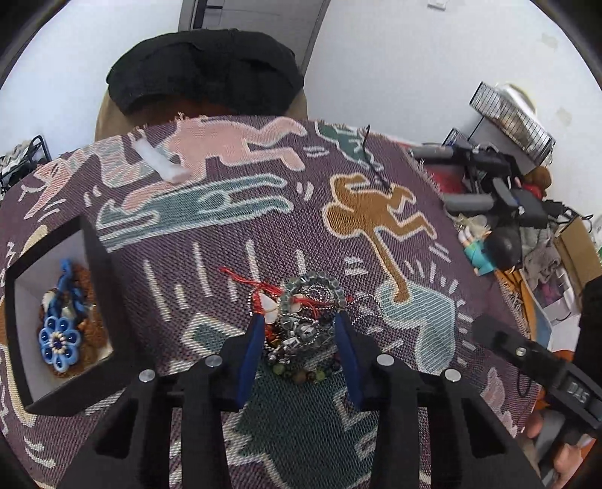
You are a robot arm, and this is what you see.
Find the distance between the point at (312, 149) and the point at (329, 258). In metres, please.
0.200 metres

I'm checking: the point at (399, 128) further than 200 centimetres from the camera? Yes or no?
no

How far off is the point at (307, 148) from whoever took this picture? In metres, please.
0.326 metres

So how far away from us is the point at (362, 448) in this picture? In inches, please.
5.1 inches

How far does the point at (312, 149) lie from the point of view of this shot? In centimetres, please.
32.9 centimetres

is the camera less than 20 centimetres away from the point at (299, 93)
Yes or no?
no

